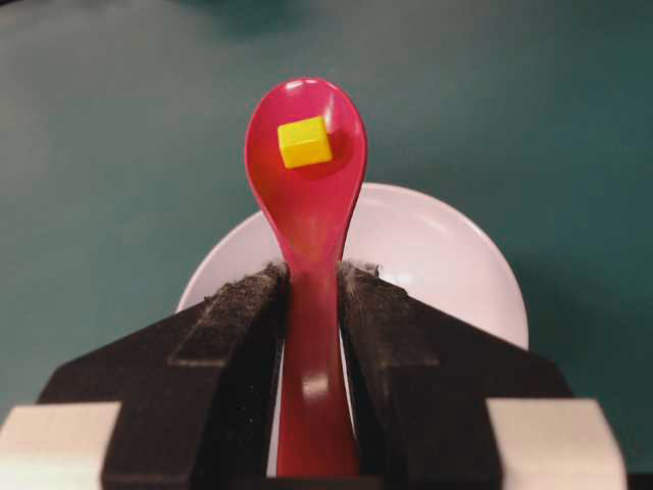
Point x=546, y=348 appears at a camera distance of 32 centimeters.
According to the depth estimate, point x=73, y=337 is 38 centimeters from the camera.
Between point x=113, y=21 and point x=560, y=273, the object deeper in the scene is point x=113, y=21.
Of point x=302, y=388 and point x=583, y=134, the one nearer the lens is point x=302, y=388.
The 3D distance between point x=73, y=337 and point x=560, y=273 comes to 27 centimeters.
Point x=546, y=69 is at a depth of 41 centimeters.
